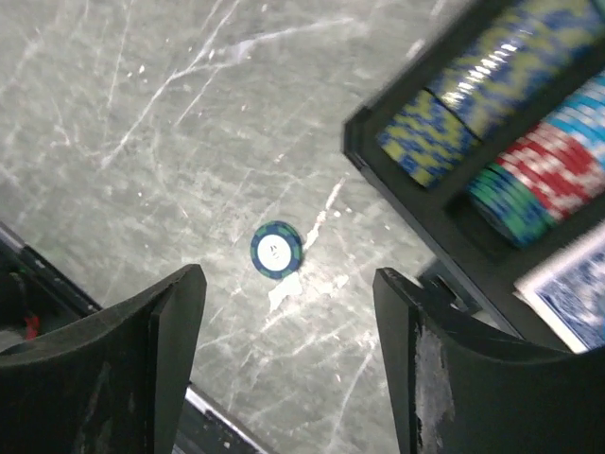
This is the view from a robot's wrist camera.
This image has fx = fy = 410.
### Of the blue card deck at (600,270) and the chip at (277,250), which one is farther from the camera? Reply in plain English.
It would be the chip.

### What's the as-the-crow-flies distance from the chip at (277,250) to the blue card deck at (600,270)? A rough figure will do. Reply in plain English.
Roughly 0.19 meters in a straight line.

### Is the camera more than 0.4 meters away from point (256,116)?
no

